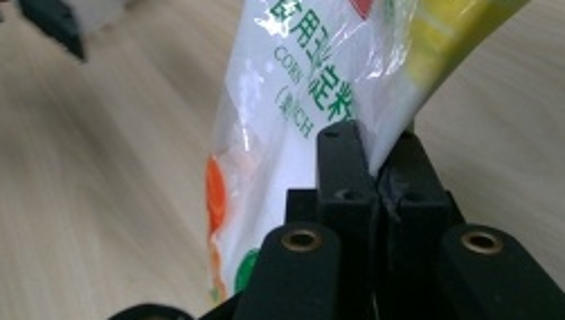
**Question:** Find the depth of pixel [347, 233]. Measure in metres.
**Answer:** ~0.077 metres

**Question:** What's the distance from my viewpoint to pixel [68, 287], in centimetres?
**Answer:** ~25.9 centimetres

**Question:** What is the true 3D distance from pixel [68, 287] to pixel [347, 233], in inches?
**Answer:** ~8.8 inches

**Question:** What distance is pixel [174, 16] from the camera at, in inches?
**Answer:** ~14.4 inches

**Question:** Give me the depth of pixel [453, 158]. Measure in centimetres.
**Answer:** ~21.8 centimetres

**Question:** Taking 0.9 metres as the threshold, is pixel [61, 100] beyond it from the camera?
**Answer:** no

